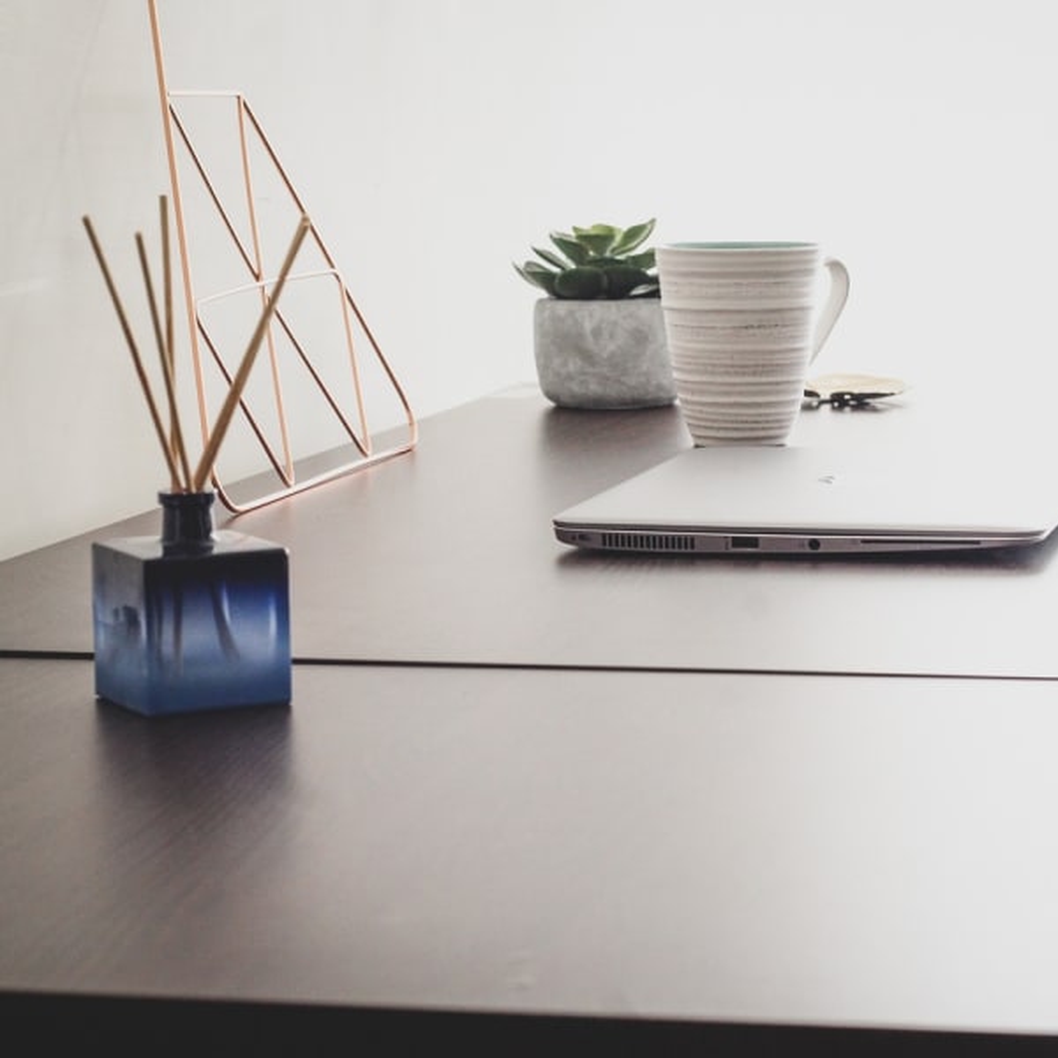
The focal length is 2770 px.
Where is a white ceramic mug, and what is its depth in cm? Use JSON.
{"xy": [746, 332], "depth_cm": 149.2}
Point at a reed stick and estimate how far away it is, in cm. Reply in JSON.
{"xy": [171, 335], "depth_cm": 106.4}
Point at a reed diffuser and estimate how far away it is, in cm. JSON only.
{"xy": [194, 568], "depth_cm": 103.1}
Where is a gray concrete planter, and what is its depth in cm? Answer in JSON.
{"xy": [602, 353], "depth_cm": 170.9}
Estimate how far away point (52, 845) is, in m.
0.93
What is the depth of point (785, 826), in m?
0.93
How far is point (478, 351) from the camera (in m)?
2.00
